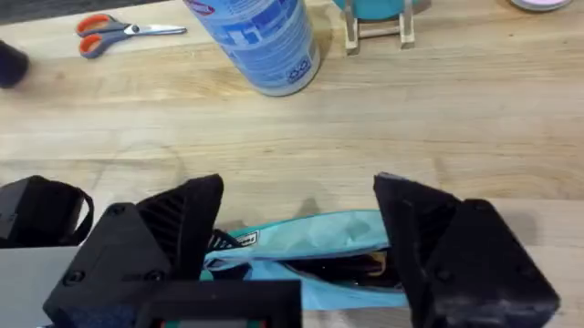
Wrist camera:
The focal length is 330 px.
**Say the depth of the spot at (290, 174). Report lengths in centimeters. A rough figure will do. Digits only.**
41

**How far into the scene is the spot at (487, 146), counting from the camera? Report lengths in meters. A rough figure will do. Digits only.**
0.36

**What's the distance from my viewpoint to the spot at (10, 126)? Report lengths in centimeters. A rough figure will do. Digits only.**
56

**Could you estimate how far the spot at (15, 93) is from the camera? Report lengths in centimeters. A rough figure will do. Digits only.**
58

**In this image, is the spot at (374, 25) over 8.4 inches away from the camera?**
Yes

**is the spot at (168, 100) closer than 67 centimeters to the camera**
Yes

